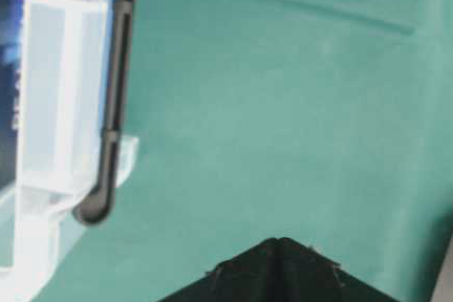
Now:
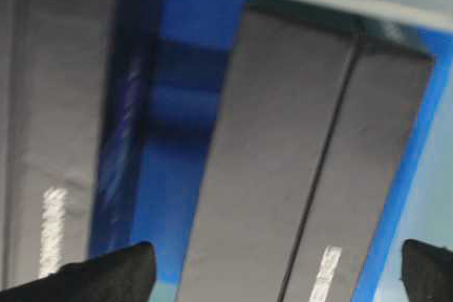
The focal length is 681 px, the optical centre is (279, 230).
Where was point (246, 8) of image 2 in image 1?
out of view
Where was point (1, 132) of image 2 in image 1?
out of view
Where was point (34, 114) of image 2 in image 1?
out of view
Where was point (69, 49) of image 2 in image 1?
out of view
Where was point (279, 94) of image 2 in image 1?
out of view
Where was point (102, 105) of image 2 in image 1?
out of view
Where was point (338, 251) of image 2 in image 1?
out of view
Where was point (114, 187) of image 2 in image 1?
out of view
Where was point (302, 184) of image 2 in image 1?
out of view
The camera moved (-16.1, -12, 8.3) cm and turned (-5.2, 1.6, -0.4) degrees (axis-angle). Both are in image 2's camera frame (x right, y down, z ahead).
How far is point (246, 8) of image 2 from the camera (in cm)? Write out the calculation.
Same point in image 1: out of view, so can't triangulate
Depth ~ 17.1 cm
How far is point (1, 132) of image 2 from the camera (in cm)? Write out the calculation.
Same point in image 1: out of view, so can't triangulate
Depth ~ 18.6 cm
